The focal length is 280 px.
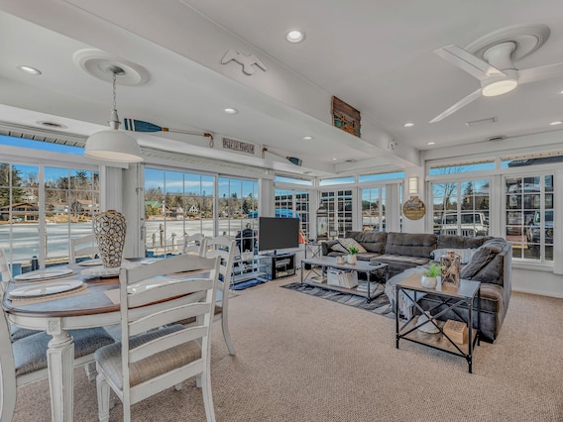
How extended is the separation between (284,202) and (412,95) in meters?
4.28

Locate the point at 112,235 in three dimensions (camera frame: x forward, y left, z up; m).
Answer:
(2.19, 1.30, -0.19)

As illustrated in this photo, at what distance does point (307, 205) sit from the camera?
7395mm

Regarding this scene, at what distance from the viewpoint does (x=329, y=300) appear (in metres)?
4.04

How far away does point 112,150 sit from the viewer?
6.84 ft

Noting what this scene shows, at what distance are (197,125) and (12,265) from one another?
2615 millimetres

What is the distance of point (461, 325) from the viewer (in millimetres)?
2566

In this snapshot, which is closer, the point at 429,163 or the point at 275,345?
the point at 275,345

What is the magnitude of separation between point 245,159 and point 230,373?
11.5 ft

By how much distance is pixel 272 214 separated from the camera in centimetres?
601

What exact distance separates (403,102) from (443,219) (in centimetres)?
325

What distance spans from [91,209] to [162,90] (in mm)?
2025

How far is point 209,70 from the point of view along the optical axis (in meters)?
1.85

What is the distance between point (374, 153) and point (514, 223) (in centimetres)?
280

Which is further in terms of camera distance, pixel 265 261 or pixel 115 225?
pixel 265 261

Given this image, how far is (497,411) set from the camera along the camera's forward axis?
179cm

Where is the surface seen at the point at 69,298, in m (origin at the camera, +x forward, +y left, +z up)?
(1.61, 1.19, -0.49)

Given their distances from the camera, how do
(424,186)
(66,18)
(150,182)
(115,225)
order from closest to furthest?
(66,18)
(115,225)
(150,182)
(424,186)

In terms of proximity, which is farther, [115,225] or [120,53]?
[115,225]

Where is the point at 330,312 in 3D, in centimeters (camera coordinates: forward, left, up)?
(357, -62, -129)

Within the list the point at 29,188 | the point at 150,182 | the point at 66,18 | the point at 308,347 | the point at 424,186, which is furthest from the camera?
the point at 424,186

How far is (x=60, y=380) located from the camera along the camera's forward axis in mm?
1414

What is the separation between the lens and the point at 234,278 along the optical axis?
206 inches
